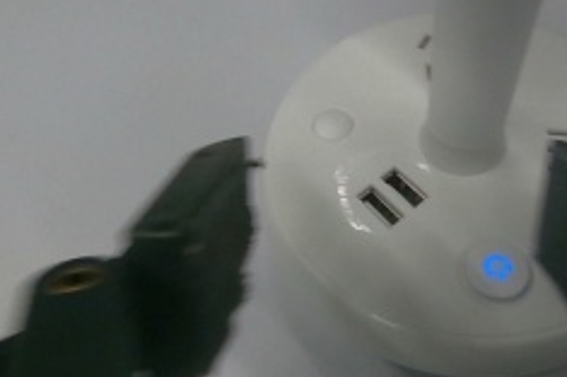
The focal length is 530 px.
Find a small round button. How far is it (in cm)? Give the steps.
Pixel: (495, 264)
Endpoints: (466, 271), (529, 271)
Size in pixels = 529 - 466 = 63 px
Actual size ≈ 1.5 cm
Distance from the camera = focal length × actual size / size in pixels = 530 × 1.5 / 63 = 12.6 cm
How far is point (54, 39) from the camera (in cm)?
23.6
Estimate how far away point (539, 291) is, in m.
0.122
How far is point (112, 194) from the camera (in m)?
0.184
